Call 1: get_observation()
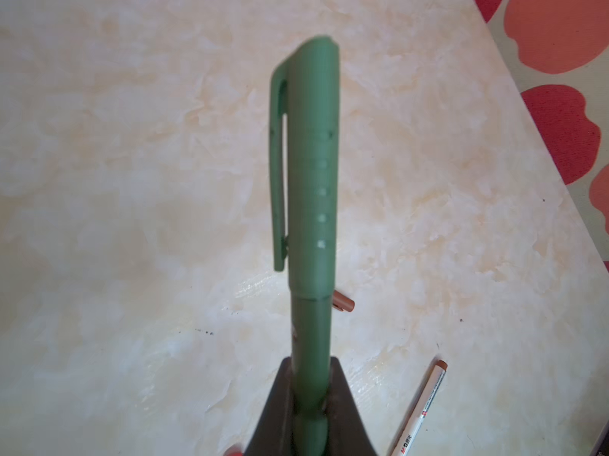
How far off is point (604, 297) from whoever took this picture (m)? 0.406
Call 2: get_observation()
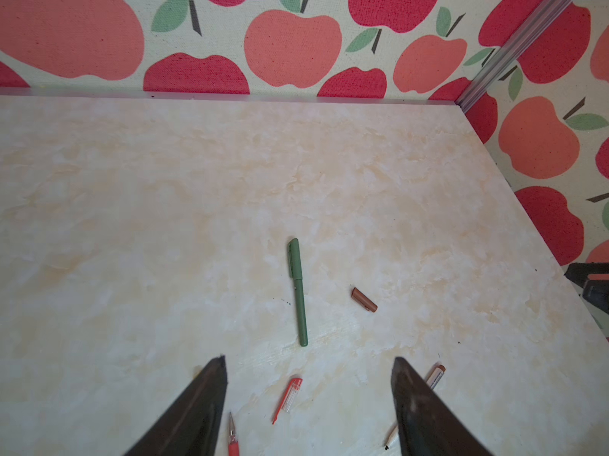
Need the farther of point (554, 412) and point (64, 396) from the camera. point (554, 412)
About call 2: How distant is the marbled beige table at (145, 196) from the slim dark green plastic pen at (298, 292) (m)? 0.246
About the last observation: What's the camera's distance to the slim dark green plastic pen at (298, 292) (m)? 0.354
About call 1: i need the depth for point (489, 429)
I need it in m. 0.281
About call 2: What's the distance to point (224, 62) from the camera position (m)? 0.454
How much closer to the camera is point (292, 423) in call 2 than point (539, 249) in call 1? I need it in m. 0.076
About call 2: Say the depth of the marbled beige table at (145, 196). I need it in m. 0.360
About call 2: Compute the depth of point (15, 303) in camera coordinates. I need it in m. 0.278
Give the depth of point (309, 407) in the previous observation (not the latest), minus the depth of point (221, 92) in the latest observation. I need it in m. -0.428
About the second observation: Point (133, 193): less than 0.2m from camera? No.
